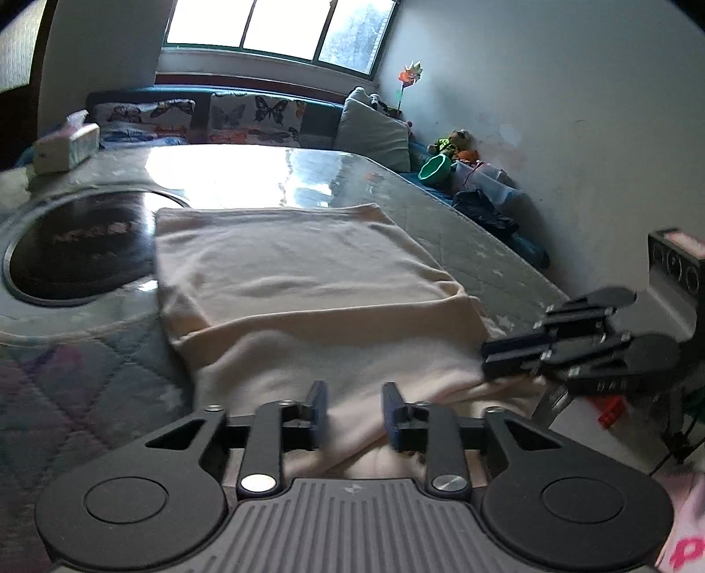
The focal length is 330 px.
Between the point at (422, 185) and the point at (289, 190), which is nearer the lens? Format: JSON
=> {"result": "point at (289, 190)"}
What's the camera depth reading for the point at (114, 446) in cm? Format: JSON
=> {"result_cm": 12.4}
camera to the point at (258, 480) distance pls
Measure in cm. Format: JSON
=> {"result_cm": 6.1}
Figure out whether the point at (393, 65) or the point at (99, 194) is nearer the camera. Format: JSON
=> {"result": "point at (99, 194)"}
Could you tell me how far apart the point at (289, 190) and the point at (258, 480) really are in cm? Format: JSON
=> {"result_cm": 45.0}
